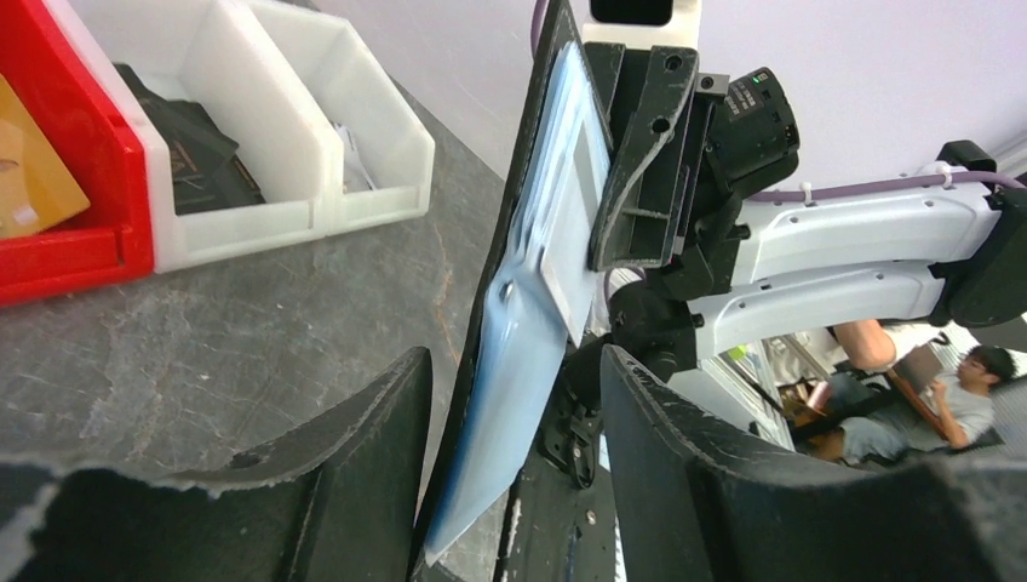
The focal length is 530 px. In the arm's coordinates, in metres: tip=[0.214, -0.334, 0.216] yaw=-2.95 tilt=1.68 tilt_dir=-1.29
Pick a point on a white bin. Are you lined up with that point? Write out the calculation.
White bin: at (322, 47)
Where the gripper would land if lowered vertically: (515, 357)
Offset right in the picture ≈ -0.110 m
Offset up in the picture ≈ 0.383 m
Picture right, in the arm's axes = (cos(yaw), sin(yaw)) = (cos(-2.95), sin(-2.95)) = (-0.982, -0.190)
Picture up, in the arm's axes = (-sin(yaw), cos(yaw)) = (0.190, -0.982)
Move = offset right × picture right + offset up × picture up = -0.110 × (-0.982, -0.190) + 0.383 × (0.190, -0.982) = (0.181, -0.355) m
New position = tip + move = (0.214, -0.334) + (0.181, -0.355) = (0.395, -0.689) m
Distance to move = √(0.181² + (-0.355)²) = 0.398 m
Lined up (within 0.02 m)? 0.398 ≥ 0.02, so no
